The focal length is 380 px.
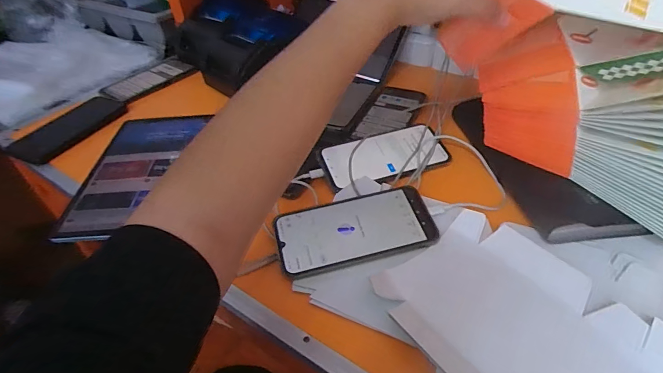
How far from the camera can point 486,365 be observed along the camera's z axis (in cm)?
31.3

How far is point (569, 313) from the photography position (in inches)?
13.12

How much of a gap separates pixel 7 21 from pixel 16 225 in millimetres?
364

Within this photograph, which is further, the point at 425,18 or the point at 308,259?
the point at 308,259

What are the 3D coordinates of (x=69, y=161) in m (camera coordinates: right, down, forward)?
(-0.387, -0.036, 0.556)

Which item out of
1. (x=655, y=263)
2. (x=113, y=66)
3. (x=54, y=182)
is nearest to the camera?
(x=655, y=263)

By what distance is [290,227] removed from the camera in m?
0.408

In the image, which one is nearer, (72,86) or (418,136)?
(418,136)

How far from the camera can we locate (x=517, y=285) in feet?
1.177

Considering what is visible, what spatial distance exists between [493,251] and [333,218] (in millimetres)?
169

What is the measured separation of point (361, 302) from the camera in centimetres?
34.7

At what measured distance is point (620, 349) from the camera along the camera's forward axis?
306 millimetres

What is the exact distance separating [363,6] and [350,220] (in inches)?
8.51

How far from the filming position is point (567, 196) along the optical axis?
0.552 metres

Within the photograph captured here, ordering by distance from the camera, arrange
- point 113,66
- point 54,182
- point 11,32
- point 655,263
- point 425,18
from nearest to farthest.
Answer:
point 425,18 → point 655,263 → point 54,182 → point 11,32 → point 113,66

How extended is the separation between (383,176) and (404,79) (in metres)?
0.267

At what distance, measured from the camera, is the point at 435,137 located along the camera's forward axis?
0.514 meters

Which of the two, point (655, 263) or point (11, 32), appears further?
point (11, 32)

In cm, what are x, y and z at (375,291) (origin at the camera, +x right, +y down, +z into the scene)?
(4.1, 9.7, 34.5)

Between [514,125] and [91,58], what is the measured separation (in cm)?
77.8

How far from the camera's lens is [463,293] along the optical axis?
0.355 meters

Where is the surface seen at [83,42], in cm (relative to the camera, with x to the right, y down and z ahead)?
(-47.8, -27.8, 72.5)

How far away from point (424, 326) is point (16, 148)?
1.904 feet
